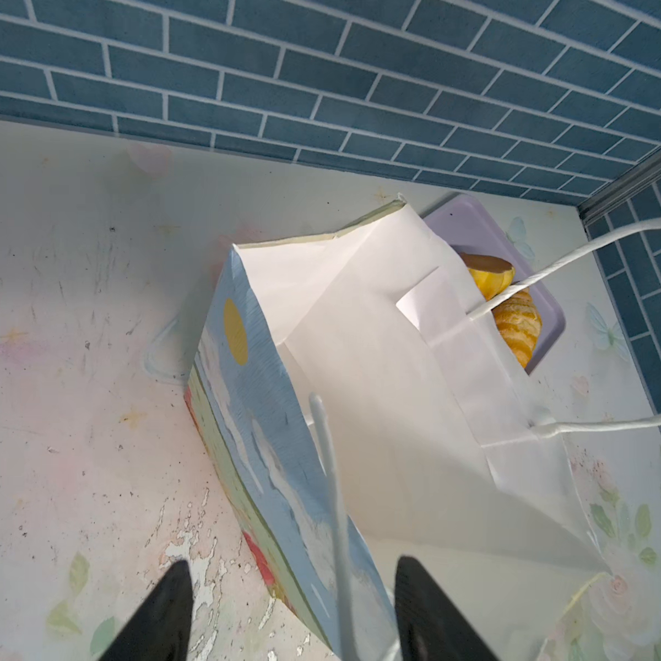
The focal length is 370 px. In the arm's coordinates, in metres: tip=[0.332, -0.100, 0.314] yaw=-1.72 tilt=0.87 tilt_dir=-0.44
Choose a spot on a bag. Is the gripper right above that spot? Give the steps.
Bag: at (348, 315)
Spot straight below the gripper: (188, 525)
Error right in the picture: about 0.074 m
Error up in the picture: about 0.125 m
Picture right, in the arm's axes = (cos(yaw), sin(yaw)) = (cos(-1.72), sin(-1.72)) = (-0.149, -0.989)
Picture up, in the arm's axes = (-sin(yaw), cos(yaw)) = (0.989, -0.149)
Move = error right * picture right + error up * picture up = 0.074 * (-0.149, -0.989) + 0.125 * (0.989, -0.149) = (0.113, -0.092) m
New position = tip + move = (0.332, -0.100) + (0.113, -0.092) = (0.445, -0.192) m
Distance to move = sqrt(0.113^2 + (-0.092)^2) = 0.146 m
Lined up (within 0.02 m)? 0.146 >= 0.02, so no
